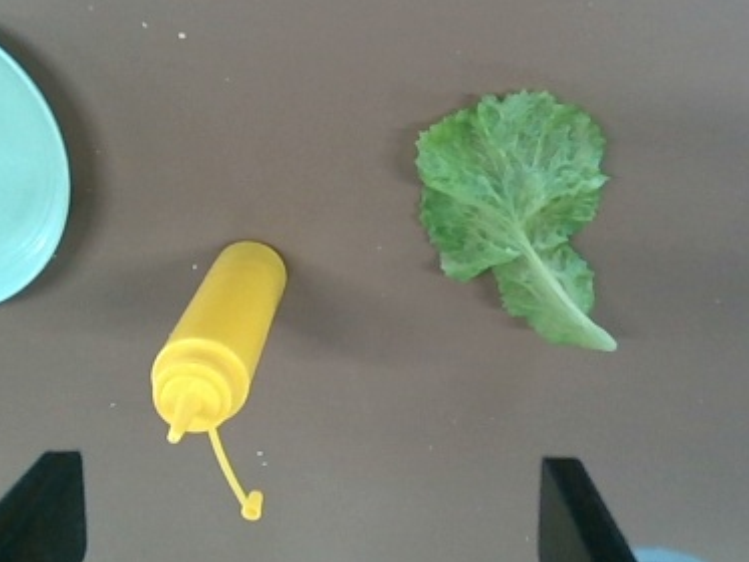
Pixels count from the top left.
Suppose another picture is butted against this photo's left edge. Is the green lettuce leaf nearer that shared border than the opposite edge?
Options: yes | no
no
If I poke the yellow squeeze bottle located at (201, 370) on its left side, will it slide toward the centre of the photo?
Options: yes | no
yes
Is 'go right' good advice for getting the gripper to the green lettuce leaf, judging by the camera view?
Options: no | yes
yes
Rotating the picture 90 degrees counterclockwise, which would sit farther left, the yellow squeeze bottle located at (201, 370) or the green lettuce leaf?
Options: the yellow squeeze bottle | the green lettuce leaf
the green lettuce leaf
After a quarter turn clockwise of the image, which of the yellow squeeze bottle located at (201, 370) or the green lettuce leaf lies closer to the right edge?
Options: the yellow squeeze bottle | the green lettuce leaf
the green lettuce leaf
